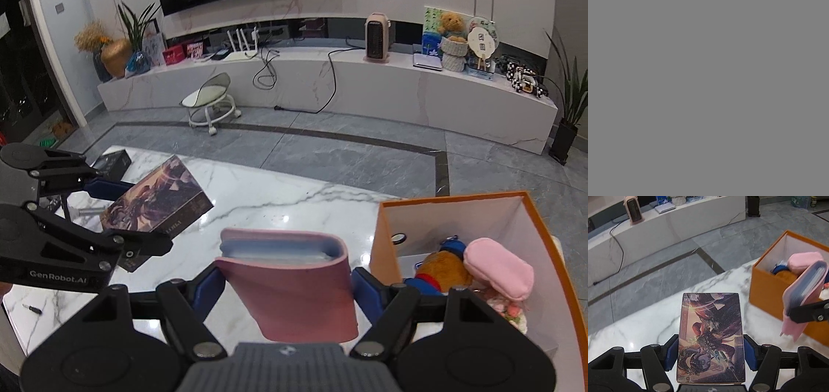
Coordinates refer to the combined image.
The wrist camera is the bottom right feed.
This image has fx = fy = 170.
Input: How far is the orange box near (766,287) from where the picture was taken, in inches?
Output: 13 inches
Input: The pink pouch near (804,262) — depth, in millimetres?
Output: 348 millimetres
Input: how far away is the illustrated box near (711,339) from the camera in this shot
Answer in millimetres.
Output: 137 millimetres
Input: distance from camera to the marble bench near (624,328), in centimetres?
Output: 41 centimetres
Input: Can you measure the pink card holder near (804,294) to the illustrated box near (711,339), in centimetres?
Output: 10 centimetres
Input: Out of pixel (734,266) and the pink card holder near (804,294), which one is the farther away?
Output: Pixel (734,266)
